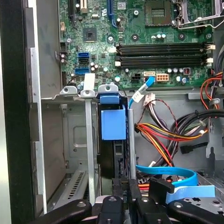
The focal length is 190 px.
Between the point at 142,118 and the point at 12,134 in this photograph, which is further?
the point at 142,118

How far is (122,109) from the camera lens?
0.17m

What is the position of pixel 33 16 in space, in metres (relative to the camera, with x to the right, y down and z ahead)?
(-0.063, -0.078, 0.152)

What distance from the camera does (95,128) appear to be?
16.8 centimetres

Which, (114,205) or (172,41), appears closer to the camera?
(114,205)

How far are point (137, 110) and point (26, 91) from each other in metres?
0.20

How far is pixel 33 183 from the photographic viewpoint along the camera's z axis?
0.493 ft

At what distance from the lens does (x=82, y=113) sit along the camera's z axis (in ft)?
1.04

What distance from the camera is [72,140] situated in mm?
320

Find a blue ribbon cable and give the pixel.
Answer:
[174, 173]

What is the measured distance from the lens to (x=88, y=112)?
166mm

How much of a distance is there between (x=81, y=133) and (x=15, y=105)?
0.18 metres

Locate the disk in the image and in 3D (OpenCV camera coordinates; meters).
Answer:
(113, 157), at (0.001, 0.041, 0.168)

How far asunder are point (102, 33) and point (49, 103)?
0.14 metres

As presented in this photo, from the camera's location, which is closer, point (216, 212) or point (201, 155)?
point (216, 212)

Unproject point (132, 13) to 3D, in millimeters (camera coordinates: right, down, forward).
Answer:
(33, -158, 300)

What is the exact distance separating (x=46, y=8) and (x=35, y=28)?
12.5 centimetres

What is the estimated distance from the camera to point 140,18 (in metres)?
0.30

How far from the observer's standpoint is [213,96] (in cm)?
28.4
